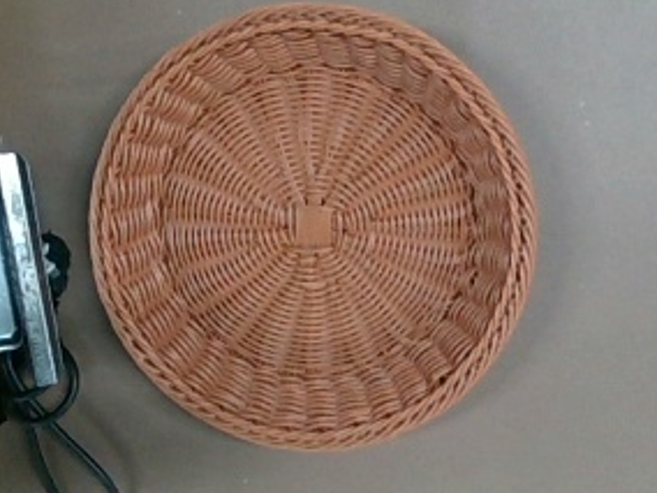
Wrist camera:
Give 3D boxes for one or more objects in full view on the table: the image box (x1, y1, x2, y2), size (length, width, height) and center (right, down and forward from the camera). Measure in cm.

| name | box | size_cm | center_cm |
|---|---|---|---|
| round wicker basket | [90, 5, 537, 449] | [28.2, 28.1, 5.9] | [-1.0, -1.1, 61.0] |

